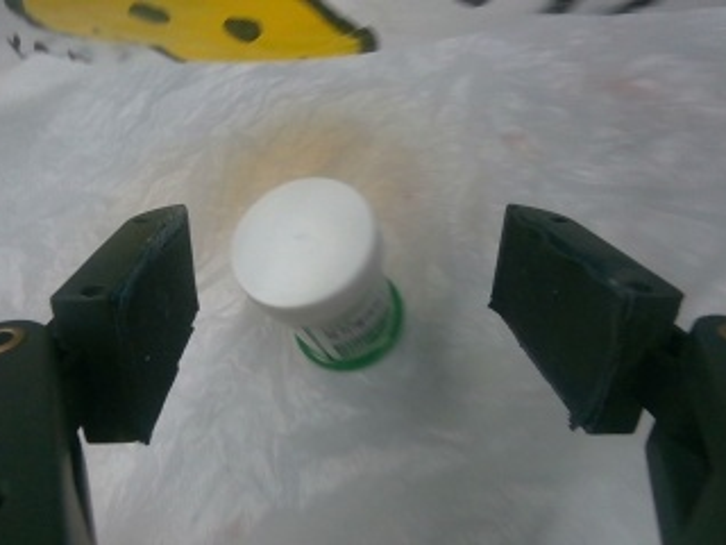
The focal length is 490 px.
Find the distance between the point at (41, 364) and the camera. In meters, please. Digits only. 0.067
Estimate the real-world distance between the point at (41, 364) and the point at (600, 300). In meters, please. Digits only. 0.089
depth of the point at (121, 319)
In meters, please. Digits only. 0.075
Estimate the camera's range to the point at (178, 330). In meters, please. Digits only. 0.101
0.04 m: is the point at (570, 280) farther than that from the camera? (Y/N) Y
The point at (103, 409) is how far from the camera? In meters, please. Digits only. 0.079
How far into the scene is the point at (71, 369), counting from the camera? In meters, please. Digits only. 0.074
